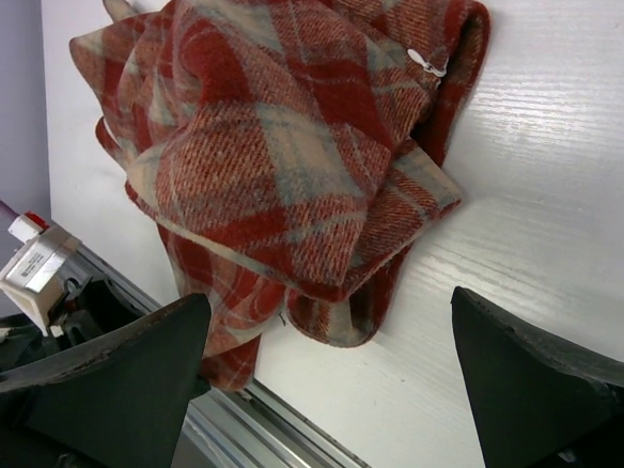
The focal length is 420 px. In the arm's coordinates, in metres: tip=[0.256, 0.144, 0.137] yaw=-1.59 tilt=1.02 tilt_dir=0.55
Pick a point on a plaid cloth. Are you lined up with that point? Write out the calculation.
Plaid cloth: pixel (274, 124)
Where the gripper would land if lowered vertically: (329, 299)
Offset right in the picture ≈ -0.020 m
Offset up in the picture ≈ 0.063 m
Picture right, in the arm's axes = (cos(yaw), sin(yaw)) = (cos(-1.59), sin(-1.59)) = (-0.019, -1.000)
Picture up, in the arm's axes = (-sin(yaw), cos(yaw)) = (1.000, -0.019)
Move = offset right × picture right + offset up × picture up = -0.020 × (-0.019, -1.000) + 0.063 × (1.000, -0.019) = (0.063, 0.019) m
Goal = tip + move = (0.256, 0.144) + (0.063, 0.019) = (0.319, 0.163) m
Length of the move = √(0.063² + 0.019²) = 0.066 m
Lined up (within 0.02 m)? 0.066 ≥ 0.02, so no
